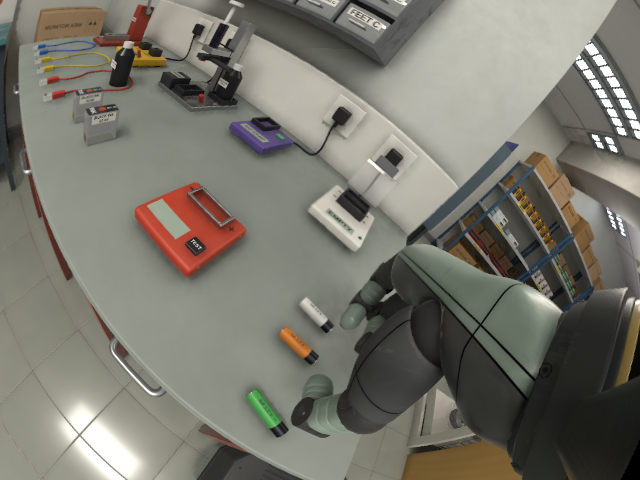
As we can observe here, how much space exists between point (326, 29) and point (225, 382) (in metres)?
0.740

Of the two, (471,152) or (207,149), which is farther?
(471,152)

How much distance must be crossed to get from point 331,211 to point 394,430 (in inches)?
56.80

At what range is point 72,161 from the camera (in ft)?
0.626

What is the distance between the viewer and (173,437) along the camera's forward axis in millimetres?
582

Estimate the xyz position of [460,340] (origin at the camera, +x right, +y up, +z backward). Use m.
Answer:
(0.043, -0.031, -0.062)

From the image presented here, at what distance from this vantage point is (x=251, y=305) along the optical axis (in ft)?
0.815

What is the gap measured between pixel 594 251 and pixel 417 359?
5099 millimetres

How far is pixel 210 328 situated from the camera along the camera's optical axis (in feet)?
0.673

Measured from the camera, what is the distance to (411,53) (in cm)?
46.0

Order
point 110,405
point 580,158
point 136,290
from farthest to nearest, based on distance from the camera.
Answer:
point 580,158 > point 110,405 > point 136,290

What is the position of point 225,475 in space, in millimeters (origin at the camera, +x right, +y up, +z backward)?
(-280, -697, -441)

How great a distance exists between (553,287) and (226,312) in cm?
498.0

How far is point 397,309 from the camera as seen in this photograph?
6.64 inches

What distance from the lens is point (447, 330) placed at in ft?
0.226

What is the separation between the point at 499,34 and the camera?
0.335 metres

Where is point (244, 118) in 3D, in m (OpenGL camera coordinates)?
(-0.188, 0.302, -0.535)

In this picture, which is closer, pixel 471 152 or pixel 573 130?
pixel 471 152

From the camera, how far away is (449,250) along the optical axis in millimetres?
2977

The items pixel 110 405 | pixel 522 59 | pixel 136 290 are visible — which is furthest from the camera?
pixel 110 405

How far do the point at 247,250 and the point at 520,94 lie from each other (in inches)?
28.25

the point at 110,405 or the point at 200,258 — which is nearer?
the point at 200,258

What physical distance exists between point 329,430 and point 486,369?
0.096m
